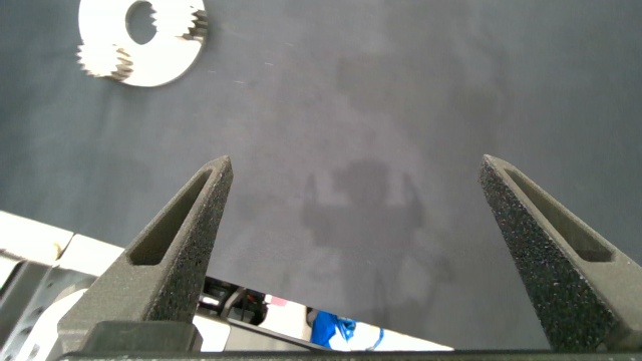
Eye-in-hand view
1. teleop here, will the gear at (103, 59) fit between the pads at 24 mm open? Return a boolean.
false
